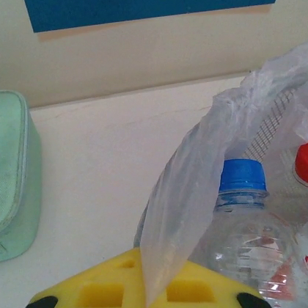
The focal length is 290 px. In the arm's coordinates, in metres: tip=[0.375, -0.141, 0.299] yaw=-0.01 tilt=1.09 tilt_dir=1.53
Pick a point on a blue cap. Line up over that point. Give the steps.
Blue cap: pixel (243, 174)
Spot straight below the gripper: (147, 264)
Offset right in the image ≈ 0.053 m
Offset up in the image ≈ 0.056 m
Image right, in the arm's axes = (cos(yaw), sin(yaw)) = (cos(-0.01), sin(-0.01)) = (1.000, -0.010)
Image up, in the arm's axes = (-sin(yaw), cos(yaw)) = (0.010, 1.000)
Move = offset right × image right + offset up × image up = 0.053 × (1.000, -0.010) + 0.056 × (0.010, 1.000) = (0.054, 0.055) m
New position = tip + move = (0.375, -0.141) + (0.054, 0.055) = (0.429, -0.086) m
Length of the move = √(0.054² + 0.055²) = 0.077 m
Lined up before moving (within 0.02 m)? 0.077 ≥ 0.02, so no
